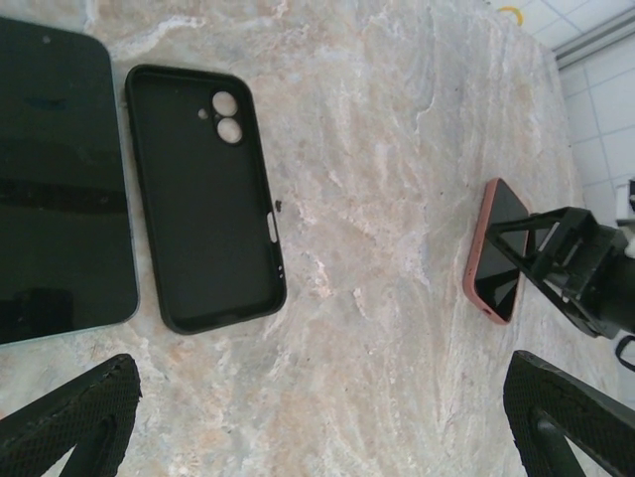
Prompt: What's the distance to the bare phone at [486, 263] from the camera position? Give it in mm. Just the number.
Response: 377

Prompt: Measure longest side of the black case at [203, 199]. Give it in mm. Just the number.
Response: 151

